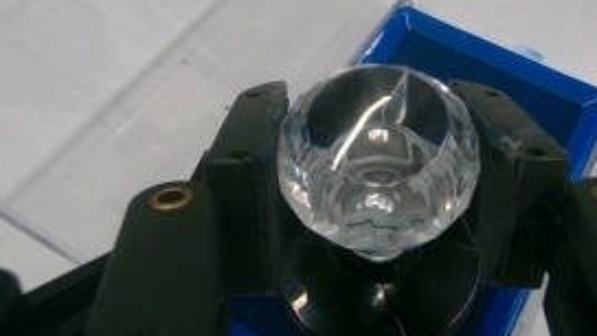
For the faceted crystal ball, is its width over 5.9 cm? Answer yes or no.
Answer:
no
